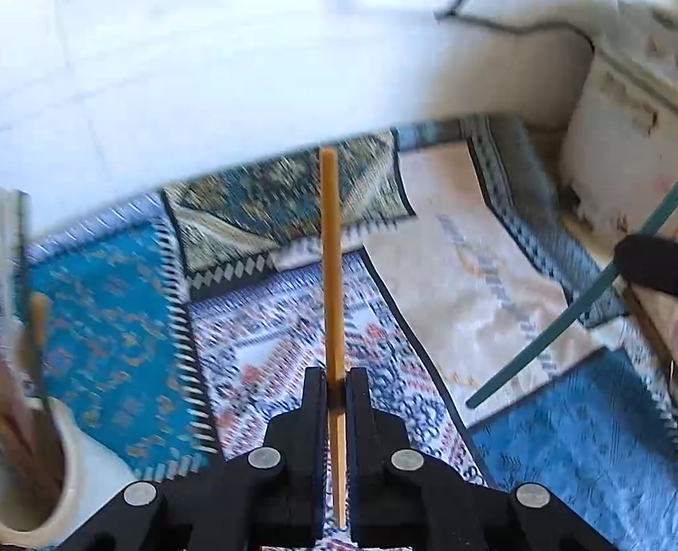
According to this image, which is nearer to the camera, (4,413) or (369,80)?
(4,413)

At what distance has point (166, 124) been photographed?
311mm

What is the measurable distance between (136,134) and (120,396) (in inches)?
8.75

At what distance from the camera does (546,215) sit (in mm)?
432

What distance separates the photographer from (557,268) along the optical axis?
38.4 cm

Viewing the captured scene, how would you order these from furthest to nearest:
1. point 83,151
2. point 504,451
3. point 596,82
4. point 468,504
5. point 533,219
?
point 533,219
point 596,82
point 83,151
point 504,451
point 468,504

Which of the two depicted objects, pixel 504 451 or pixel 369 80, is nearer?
pixel 504 451

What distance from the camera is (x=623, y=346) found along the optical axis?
0.321m

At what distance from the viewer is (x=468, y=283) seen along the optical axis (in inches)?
14.30

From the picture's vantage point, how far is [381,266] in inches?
14.70

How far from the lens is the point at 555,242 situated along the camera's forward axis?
1.335 ft

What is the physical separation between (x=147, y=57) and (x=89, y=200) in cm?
15.1

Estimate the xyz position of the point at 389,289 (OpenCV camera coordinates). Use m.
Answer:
(0.045, 0.013, 0.357)

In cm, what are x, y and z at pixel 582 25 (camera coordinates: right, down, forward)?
(29.9, -30.9, 35.8)

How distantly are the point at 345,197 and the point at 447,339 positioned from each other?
186 millimetres

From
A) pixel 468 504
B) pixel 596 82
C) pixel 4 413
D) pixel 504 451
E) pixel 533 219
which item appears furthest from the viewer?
pixel 533 219

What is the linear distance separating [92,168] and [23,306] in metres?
0.199

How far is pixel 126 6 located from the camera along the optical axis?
0.220 metres

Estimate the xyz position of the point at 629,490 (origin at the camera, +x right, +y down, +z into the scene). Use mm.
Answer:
(243, 179, 234)

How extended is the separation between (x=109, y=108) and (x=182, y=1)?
4.24 inches

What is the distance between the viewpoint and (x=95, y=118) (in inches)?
10.88

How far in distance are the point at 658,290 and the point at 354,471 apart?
11.6 cm

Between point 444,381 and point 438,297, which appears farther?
point 438,297
